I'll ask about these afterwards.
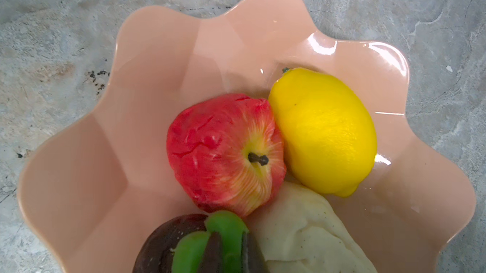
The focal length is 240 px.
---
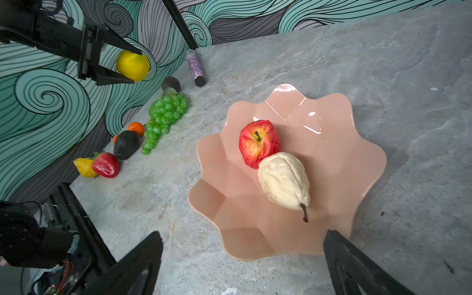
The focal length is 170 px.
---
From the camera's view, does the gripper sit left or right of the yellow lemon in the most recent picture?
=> right
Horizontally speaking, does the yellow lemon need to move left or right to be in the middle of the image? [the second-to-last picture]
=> left
